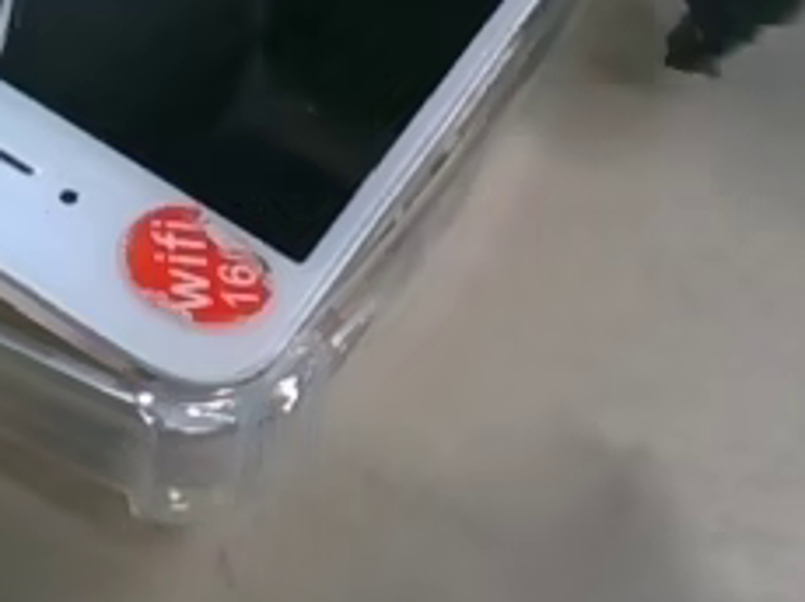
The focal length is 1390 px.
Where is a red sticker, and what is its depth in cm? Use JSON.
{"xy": [197, 274], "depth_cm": 10.6}
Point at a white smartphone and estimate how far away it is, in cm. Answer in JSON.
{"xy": [71, 64], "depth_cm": 11.7}
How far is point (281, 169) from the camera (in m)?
0.11
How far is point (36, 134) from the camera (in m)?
0.11
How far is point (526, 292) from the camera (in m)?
0.14
